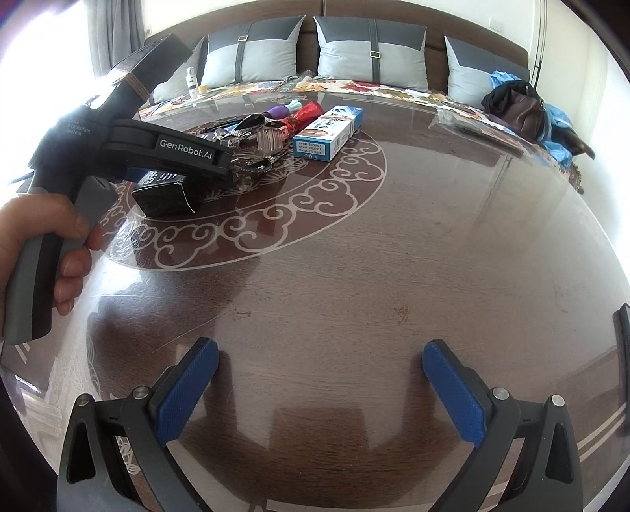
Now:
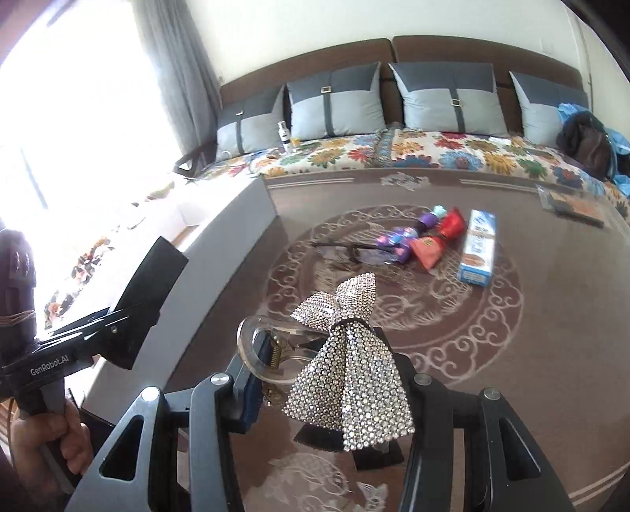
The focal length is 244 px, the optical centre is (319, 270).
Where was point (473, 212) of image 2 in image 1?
[337, 106]
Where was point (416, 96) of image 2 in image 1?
[334, 46]
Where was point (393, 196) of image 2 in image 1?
[261, 108]
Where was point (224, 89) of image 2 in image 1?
[148, 41]
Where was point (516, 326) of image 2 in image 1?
[369, 198]
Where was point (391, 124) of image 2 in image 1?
[303, 72]
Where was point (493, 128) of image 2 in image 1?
[413, 83]
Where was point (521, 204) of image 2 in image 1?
[411, 116]
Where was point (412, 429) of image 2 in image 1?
on the gripper
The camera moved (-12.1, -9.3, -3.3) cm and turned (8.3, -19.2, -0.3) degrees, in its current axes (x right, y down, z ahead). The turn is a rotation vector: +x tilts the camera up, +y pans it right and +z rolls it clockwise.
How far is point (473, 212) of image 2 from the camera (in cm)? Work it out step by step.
Same point in image 1: (337, 106)
Lens distortion: too large to triangulate
Estimated depth ~ 31.9 cm
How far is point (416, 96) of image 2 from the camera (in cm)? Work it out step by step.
Same point in image 1: (334, 46)
Lens distortion: too large to triangulate
Estimated depth ~ 89.2 cm
